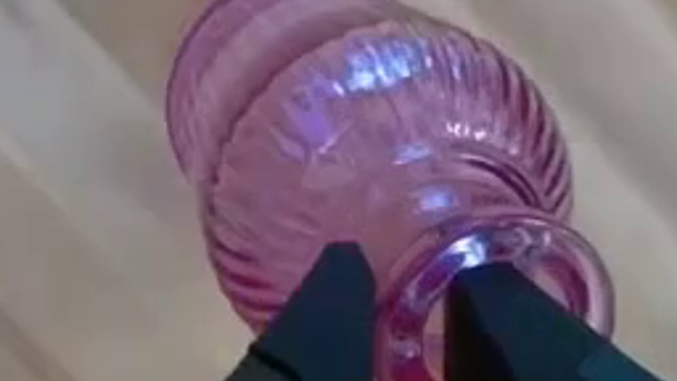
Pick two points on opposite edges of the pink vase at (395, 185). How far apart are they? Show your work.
True size ≈ 5.7 cm
Edge pixels: (209, 247), (558, 131)
Size in pixels = √((558 − 209)² + (247 − 131)²) = 368 px
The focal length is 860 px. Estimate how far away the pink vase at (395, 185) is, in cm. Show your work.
Distance = focal length × true size / size in pixels = 860 × 5.7 / 368 = 13.3 cm
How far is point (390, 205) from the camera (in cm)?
11.4
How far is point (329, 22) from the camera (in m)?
0.146
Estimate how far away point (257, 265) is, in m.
0.128
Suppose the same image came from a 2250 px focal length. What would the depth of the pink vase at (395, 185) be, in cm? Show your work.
Distance = focal length × true size / size in pixels = 2250 × 5.7 / 368 = 34.9 cm
